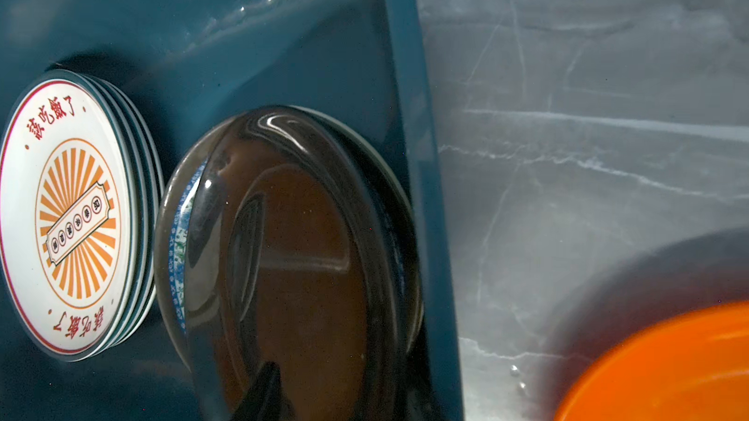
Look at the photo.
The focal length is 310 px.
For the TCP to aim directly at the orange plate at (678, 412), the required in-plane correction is 0.122 m to the right and 0.026 m down.
